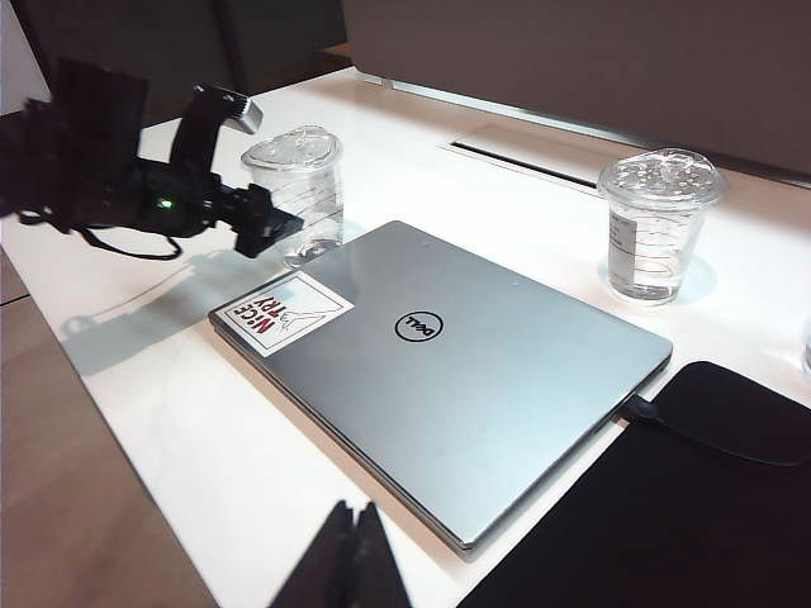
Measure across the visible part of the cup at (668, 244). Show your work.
Physical size ≈ 12.4 cm
Edges: (658, 151), (675, 295)
Size in pixels = √((675 - 658)² + (295 - 151)²) = 145 px
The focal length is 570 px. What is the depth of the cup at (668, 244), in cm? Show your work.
Distance from the camera = focal length × physical size / size in pixels = 570 × 12.4 / 145 = 48.7 cm
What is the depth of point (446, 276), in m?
0.532
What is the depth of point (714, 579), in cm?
30.1
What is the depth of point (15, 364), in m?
1.547
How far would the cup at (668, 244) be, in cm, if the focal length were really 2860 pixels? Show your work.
Distance from the camera = focal length × physical size / size in pixels = 2860 × 12.4 / 145 = 244.6 cm
